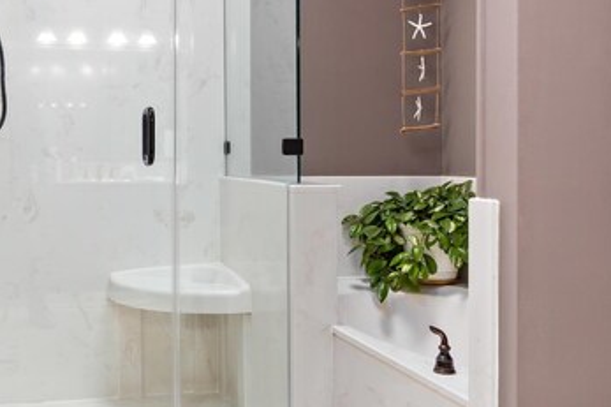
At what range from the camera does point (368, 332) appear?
2.88 metres

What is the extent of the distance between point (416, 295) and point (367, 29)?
1.23 metres

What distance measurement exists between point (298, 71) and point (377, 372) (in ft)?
3.44

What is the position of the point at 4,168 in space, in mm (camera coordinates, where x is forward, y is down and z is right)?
(2444, -113, -974)

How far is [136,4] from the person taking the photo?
2.54 m

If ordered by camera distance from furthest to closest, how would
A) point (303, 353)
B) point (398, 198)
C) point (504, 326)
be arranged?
point (398, 198) > point (303, 353) > point (504, 326)

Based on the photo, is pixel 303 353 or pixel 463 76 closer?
pixel 303 353

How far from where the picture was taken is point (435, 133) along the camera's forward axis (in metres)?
3.46

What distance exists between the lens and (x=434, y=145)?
3460 mm

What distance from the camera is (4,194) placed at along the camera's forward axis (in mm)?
2454

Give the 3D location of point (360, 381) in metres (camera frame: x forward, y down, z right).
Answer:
(2.37, 0.52, 0.16)

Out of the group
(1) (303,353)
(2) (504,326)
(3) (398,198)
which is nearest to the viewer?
(2) (504,326)

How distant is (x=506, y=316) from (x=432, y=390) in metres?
0.40

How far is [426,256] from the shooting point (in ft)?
9.06

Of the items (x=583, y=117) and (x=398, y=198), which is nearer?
(x=583, y=117)

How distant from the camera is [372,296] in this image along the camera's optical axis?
114 inches

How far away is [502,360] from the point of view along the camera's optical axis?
163cm

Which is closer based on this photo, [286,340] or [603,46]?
[603,46]

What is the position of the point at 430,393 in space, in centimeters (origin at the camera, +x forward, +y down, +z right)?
(195, 46, 30)

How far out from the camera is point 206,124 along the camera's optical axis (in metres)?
2.64

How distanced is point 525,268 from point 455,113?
185cm

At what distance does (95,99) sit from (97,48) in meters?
0.17

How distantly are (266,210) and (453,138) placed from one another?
43.5 inches
